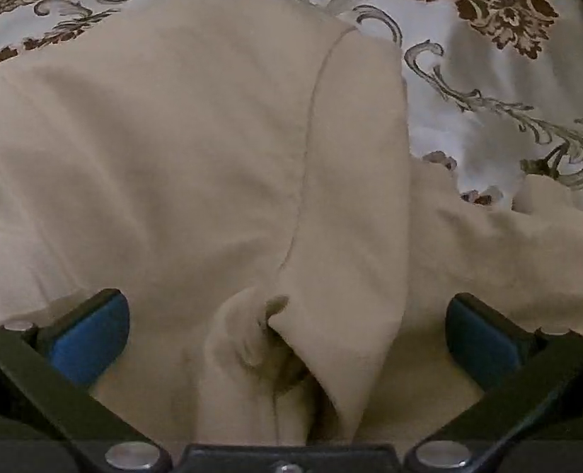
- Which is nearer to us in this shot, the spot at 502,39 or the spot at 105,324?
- The spot at 105,324.
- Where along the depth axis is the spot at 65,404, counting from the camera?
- 6.6 centimeters.
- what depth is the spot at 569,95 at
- 32.3 centimeters.
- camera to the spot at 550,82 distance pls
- 33.3 centimeters.
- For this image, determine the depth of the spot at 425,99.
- 31.1 centimeters.
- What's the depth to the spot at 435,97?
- 31.4 centimeters.
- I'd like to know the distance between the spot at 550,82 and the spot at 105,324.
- 34.4 centimeters.
